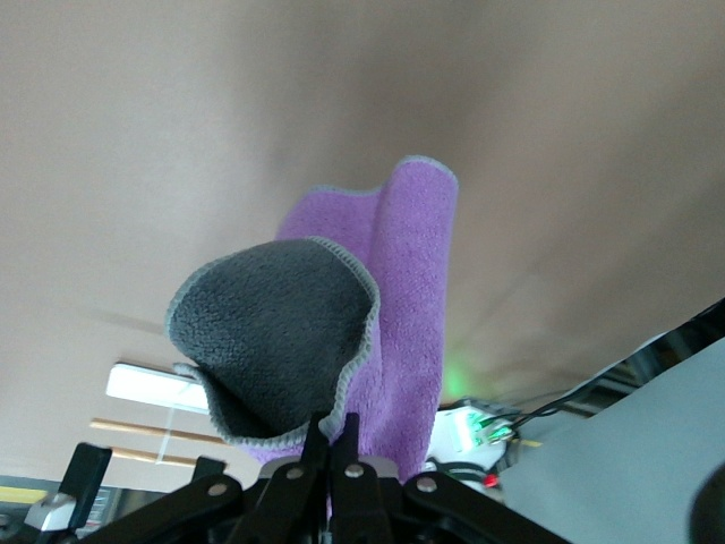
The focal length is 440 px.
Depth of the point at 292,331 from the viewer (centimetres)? about 21 centimetres
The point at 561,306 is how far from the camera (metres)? about 0.72 metres
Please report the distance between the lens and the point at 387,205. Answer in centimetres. about 24 centimetres
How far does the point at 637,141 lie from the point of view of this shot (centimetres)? about 51 centimetres
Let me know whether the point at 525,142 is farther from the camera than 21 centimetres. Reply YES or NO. YES
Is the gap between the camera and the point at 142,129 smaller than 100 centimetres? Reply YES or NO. YES
